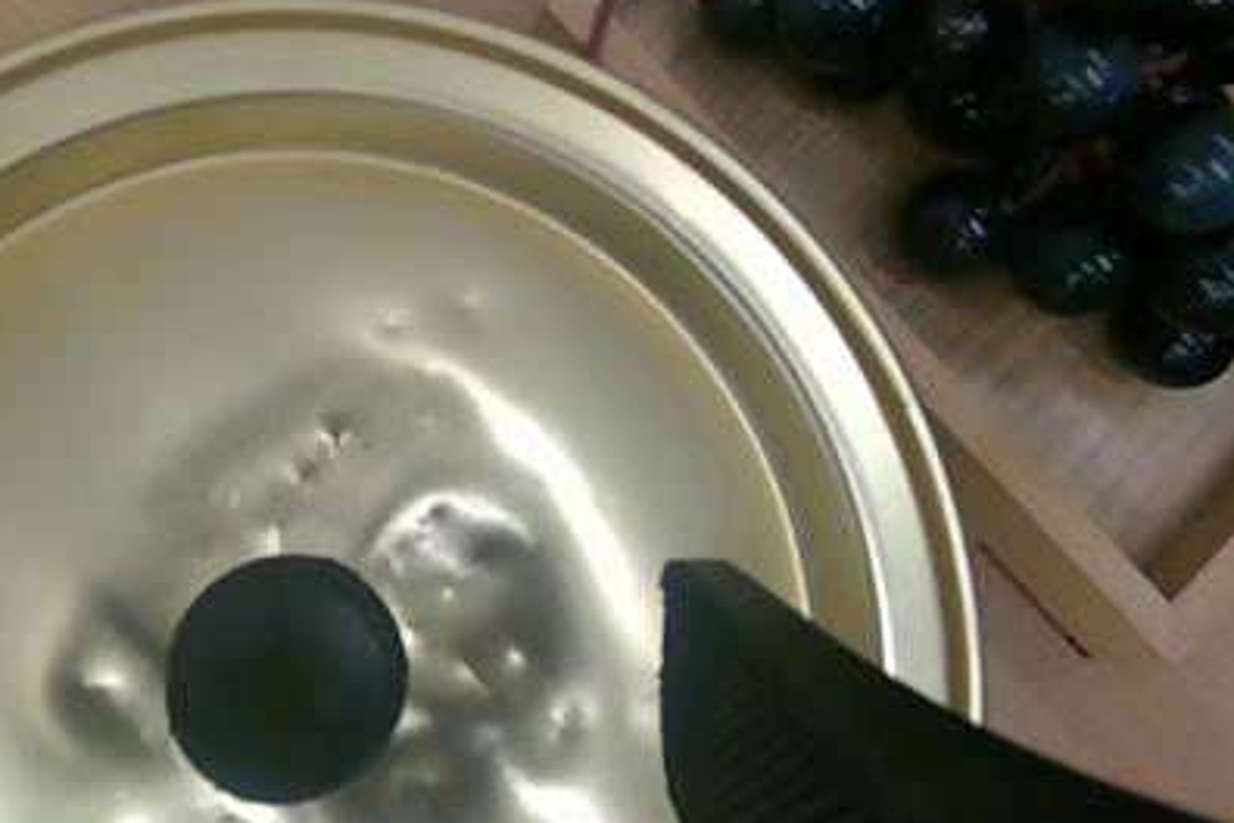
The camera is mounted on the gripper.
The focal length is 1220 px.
**Question:** To find the lid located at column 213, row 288 in a copy of this photo flipped top-to-bottom, should you look on the right or left?
**Answer:** Left

**Question:** If you index the photo as a matrix with rows counted from the top, does the black knob sit in an earlier row than the lid?
**Answer:** No

